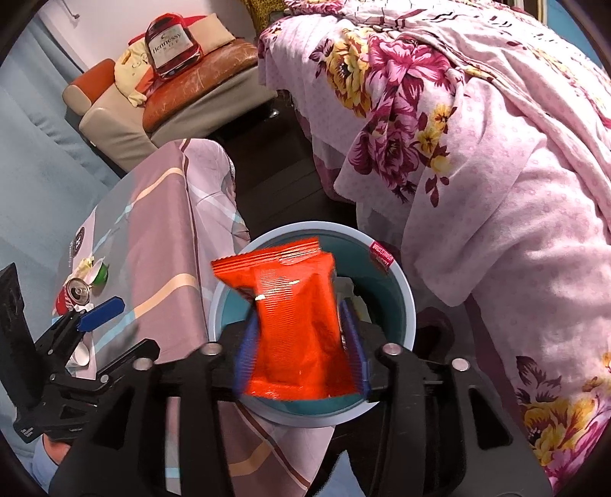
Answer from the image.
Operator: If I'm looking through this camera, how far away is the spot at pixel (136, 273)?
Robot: Approximately 10.5 in.
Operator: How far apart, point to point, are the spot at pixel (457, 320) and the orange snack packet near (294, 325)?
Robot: Approximately 10.9 in.
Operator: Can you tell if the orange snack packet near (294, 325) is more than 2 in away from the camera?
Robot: Yes.
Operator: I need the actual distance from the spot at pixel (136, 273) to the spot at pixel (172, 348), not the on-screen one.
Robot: Approximately 5.1 in.
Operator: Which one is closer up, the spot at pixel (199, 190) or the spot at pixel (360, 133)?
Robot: The spot at pixel (360, 133).
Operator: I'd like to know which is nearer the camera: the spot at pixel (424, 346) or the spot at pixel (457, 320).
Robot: The spot at pixel (457, 320).
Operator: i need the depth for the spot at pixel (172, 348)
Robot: Approximately 8.2 in.
